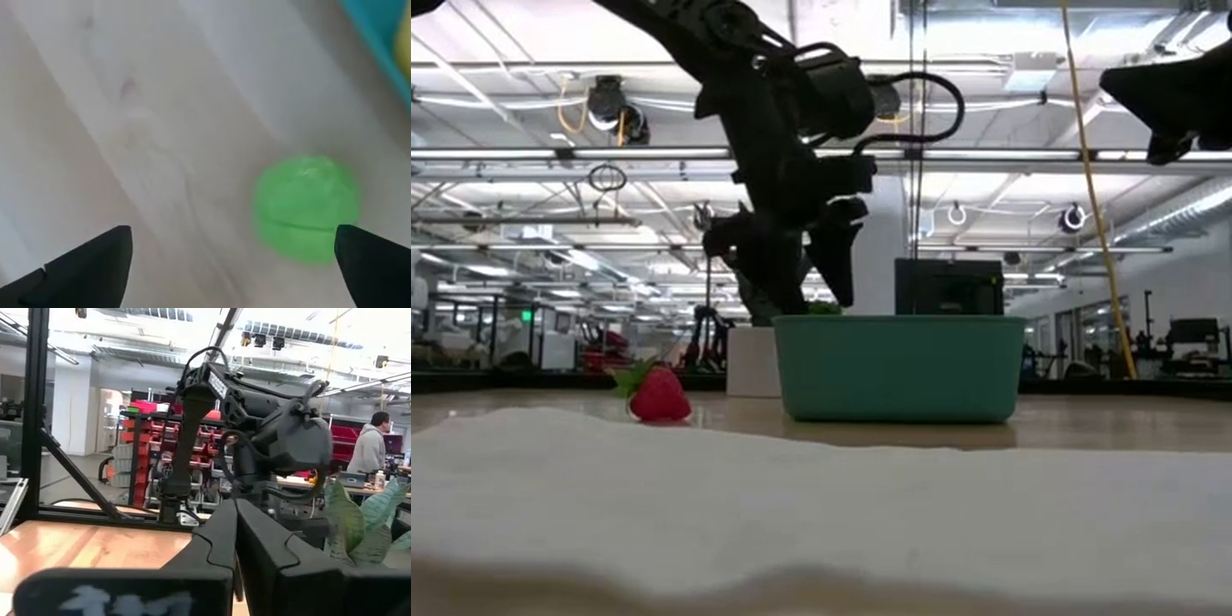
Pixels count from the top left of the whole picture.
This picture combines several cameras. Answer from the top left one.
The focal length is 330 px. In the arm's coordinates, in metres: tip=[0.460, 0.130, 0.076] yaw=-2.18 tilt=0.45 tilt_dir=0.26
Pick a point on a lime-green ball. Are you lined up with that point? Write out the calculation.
Lime-green ball: at (306, 207)
Spot straight below the gripper: (261, 223)
Offset right in the picture: about 0.020 m
Offset up in the picture: about 0.008 m
Picture right, in the arm's axes = (cos(yaw), sin(yaw)) = (cos(-2.18), sin(-2.18)) = (-0.572, -0.820)
Picture up, in the arm's axes = (-sin(yaw), cos(yaw)) = (0.820, -0.572)
Move = offset right * picture right + offset up * picture up = 0.020 * (-0.572, -0.820) + 0.008 * (0.820, -0.572) = (-0.005, -0.021) m
Goal = tip + move = (0.460, 0.130) + (-0.005, -0.021) = (0.455, 0.109) m
Length of the move = sqrt((-0.005)^2 + (-0.021)^2) = 0.022 m
Lined up (within 0.02 m)? 0.022 >= 0.02, so no
